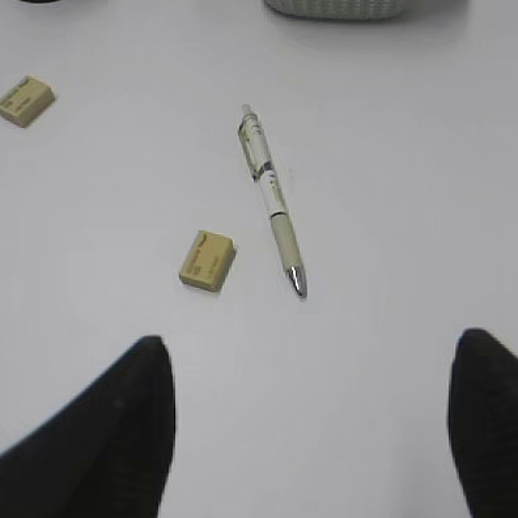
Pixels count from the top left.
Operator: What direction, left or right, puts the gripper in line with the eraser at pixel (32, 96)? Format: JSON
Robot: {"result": "left"}
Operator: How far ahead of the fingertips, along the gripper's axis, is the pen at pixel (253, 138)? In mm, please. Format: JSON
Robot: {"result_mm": 312}
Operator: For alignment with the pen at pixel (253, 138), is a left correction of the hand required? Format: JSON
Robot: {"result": true}
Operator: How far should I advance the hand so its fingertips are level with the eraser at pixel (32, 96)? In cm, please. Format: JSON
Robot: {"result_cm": 34.0}
